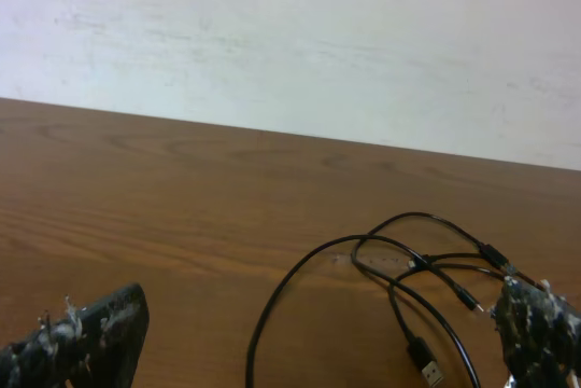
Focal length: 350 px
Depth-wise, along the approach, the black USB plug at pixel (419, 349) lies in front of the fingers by 121mm.
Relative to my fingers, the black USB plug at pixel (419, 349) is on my right.
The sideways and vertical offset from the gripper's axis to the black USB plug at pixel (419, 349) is 79mm to the right and 148mm down.
